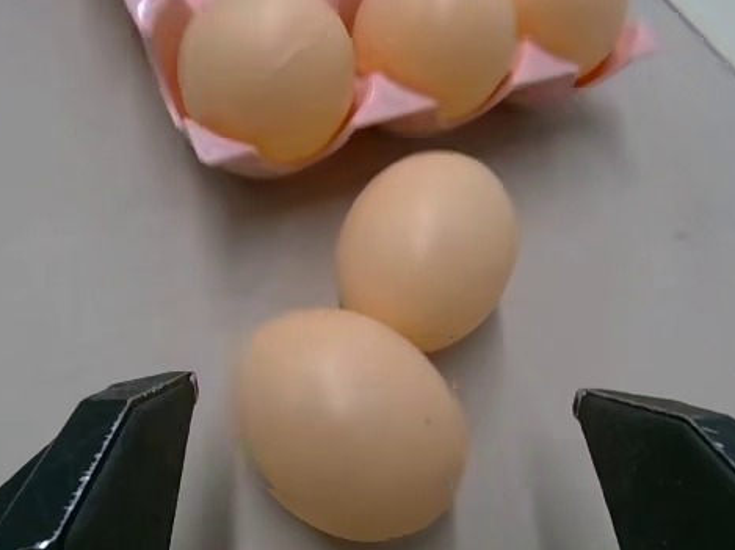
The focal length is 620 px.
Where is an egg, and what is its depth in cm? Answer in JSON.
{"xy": [354, 430], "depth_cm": 9.9}
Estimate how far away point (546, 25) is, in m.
0.156
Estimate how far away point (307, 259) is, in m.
0.148
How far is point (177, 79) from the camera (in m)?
0.136
